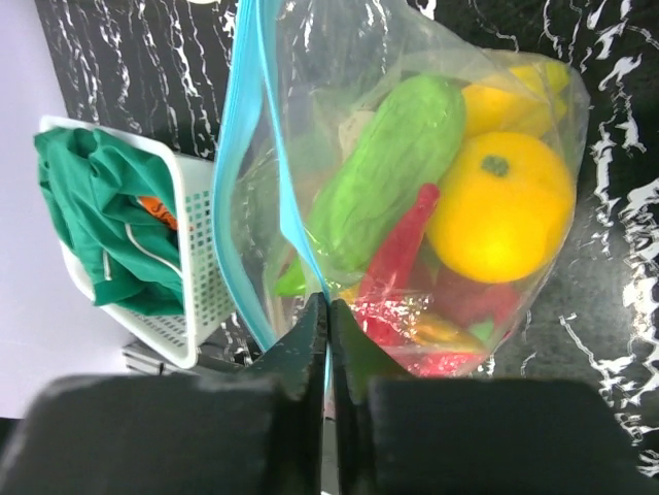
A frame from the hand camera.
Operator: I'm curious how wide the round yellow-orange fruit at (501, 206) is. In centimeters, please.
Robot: Approximately 6.7 cm.
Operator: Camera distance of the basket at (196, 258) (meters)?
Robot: Approximately 0.427 m.
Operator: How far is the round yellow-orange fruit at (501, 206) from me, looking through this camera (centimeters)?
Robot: Its depth is about 19.8 cm.
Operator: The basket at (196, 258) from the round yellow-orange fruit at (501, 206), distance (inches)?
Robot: Straight line: 12.8 in.
